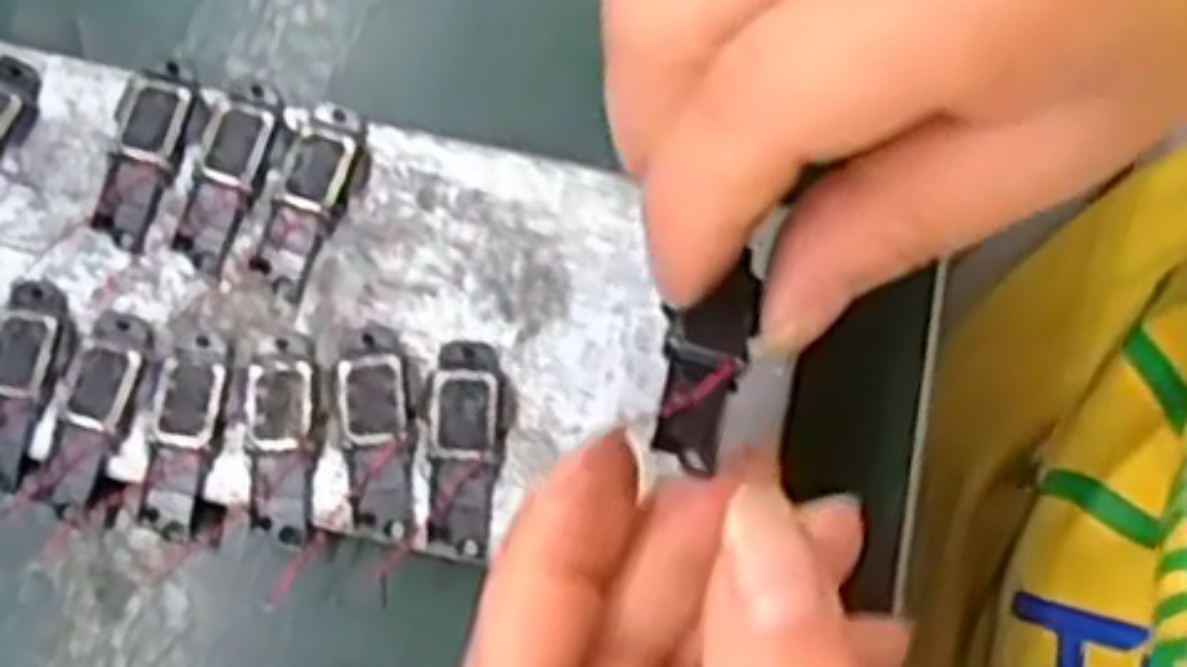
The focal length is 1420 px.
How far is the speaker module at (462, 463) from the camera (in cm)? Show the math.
Opposite edges: (470, 340), (460, 558)
True size ≈ 4.0 cm
Size in the image = √((470 − 460)² + (558 − 340)²) = 218 px
Depth = focal length × true size / size in the image = 1420 × 4.0 / 218 = 26.1 cm
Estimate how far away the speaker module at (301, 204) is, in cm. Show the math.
Opposite edges: (348, 111), (267, 284)
True size ≈ 3.8 cm
Size in the image = √((348 − 267)² + (284 − 111)²) = 191 px
Depth = focal length × true size / size in the image = 1420 × 3.8 / 191 = 28.3 cm
